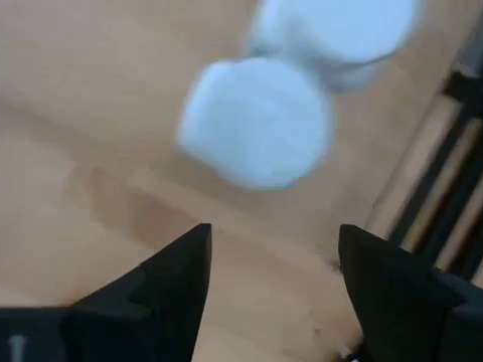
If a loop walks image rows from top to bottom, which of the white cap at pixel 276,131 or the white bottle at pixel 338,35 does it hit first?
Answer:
The white bottle.
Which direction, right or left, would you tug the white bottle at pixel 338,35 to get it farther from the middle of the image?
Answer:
Right.
